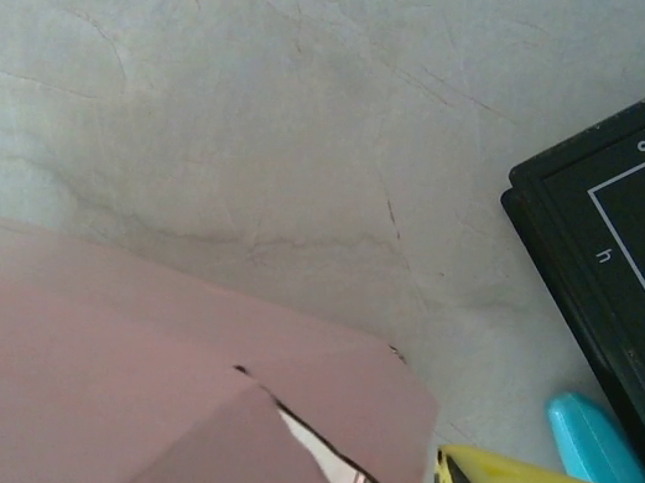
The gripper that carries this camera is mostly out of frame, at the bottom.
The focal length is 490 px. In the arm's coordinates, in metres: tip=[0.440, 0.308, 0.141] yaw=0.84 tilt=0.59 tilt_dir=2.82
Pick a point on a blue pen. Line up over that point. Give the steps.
Blue pen: pixel (596, 452)
Where the gripper would land: (387, 388)
Offset right in the image ≈ 0.073 m
Offset up in the image ≈ -0.016 m
Image right, in the arm's axes = (cos(yaw), sin(yaw)) = (cos(0.84), sin(0.84)) = (0.667, 0.745)
Image up, in the arm's axes = (-sin(yaw), cos(yaw)) = (-0.745, 0.667)
Move = offset right · image right + offset up · image up = 0.073 · (0.667, 0.745) + (-0.016) · (-0.745, 0.667) = (0.061, 0.044) m
New position = tip + move = (0.440, 0.308) + (0.061, 0.044) = (0.501, 0.352) m
Length of the move = √(0.061² + 0.044²) = 0.075 m
Lined up before moving (within 0.02 m)? 0.075 ≥ 0.02, so no
